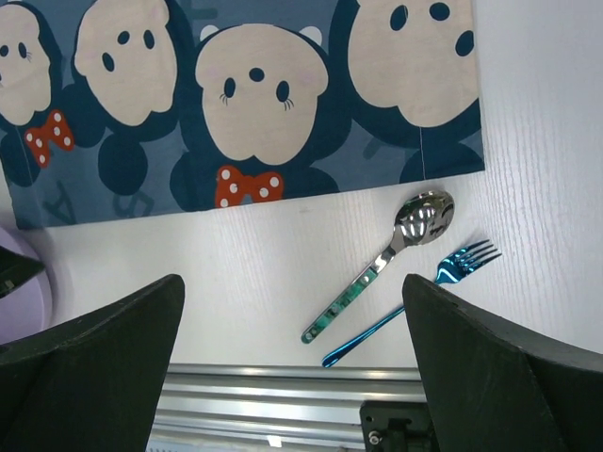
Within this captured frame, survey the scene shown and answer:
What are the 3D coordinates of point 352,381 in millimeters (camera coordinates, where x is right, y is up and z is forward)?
(56, -165, 398)

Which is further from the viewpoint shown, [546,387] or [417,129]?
[417,129]

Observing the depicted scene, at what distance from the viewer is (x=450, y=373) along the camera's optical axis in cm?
10.4

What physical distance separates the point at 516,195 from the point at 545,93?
81mm

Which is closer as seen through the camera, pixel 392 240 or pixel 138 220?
pixel 392 240

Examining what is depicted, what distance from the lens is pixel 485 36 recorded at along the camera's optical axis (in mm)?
286

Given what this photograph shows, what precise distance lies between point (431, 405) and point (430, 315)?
30 mm

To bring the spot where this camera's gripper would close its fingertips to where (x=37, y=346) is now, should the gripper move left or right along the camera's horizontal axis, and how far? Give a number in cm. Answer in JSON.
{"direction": "left", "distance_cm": 5.3}

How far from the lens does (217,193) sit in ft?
1.29

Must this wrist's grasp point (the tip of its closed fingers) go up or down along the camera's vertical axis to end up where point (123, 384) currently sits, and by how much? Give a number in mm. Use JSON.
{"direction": "down", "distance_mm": 22}

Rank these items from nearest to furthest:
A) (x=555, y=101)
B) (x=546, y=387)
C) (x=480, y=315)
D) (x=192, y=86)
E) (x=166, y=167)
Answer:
1. (x=546, y=387)
2. (x=480, y=315)
3. (x=555, y=101)
4. (x=192, y=86)
5. (x=166, y=167)

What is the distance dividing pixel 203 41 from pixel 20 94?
26.7 centimetres

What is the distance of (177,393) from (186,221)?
23.4cm

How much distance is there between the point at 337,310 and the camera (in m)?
0.37

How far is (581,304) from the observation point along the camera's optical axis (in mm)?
308

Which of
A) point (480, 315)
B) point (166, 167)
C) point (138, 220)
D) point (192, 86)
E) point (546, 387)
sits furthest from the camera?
point (138, 220)

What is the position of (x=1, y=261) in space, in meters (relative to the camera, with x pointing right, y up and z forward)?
(-0.349, -0.037, 0.425)

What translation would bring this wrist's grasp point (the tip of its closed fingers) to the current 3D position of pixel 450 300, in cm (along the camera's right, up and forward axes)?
(4.8, -0.1, -3.9)

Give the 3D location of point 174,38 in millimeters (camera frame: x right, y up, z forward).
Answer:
(-127, 192, 368)

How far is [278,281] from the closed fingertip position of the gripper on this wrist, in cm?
25.1

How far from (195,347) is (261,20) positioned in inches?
14.62

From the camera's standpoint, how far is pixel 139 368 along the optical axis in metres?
0.11

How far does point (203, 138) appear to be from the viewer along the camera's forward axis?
0.38 metres

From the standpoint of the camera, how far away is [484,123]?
0.986 feet

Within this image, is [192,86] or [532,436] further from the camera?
[192,86]

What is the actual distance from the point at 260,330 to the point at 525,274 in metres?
0.27

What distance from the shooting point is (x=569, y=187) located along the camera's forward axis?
0.957ft
